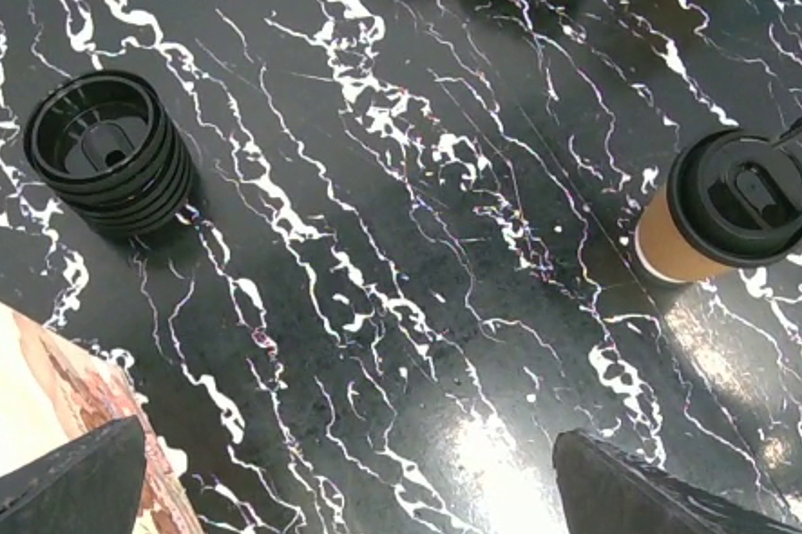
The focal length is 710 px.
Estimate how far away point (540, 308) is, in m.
0.504
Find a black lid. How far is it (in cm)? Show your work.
Location: (741, 196)
Endpoints: (740, 133), (740, 265)
Apparent size = 265 - 133 = 132 px
True size ≈ 8.0 cm
Depth = focal length * true size / apparent size = 710 * 8.0 / 132 = 43.0 cm
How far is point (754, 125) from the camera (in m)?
0.533
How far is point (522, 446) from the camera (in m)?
0.486
